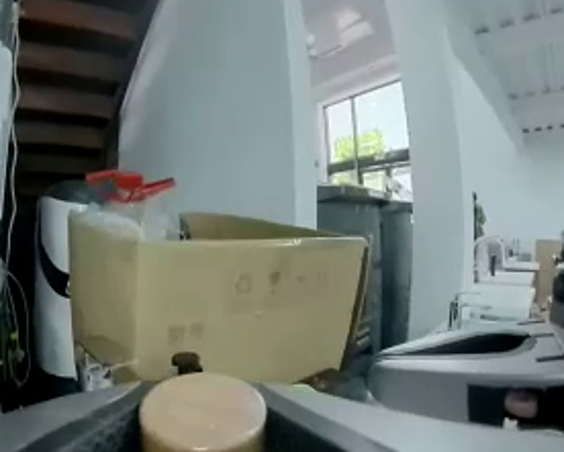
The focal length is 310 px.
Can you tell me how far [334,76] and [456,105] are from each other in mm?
2897

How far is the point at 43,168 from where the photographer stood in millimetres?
1703

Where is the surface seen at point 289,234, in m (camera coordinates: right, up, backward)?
(0.020, -0.022, -0.853)

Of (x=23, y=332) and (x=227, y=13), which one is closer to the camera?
(x=23, y=332)

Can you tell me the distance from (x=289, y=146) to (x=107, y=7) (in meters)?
1.361

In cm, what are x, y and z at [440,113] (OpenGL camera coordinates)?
(75.4, 51.5, -140.0)

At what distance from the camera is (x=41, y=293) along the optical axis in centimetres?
97.8

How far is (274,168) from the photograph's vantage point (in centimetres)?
95.8

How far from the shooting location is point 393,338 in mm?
1649

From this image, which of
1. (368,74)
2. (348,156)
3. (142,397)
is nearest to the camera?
(142,397)

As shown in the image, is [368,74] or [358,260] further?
[368,74]

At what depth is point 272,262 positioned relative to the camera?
0.497 metres

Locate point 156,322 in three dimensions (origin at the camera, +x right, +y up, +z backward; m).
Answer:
(-0.162, -0.129, -0.374)

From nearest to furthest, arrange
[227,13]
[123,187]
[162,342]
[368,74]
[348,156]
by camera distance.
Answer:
[162,342]
[123,187]
[227,13]
[368,74]
[348,156]

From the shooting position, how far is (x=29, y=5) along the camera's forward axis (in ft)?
3.218

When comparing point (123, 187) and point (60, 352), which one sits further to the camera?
point (60, 352)

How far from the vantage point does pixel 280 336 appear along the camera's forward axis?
1.756 feet

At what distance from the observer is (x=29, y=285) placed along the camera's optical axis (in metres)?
1.065

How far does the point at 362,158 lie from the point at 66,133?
12.948 feet

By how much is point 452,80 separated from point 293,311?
4.665ft

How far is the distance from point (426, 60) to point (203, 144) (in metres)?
1.159

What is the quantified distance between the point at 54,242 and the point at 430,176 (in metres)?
1.678

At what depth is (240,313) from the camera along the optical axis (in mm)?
463
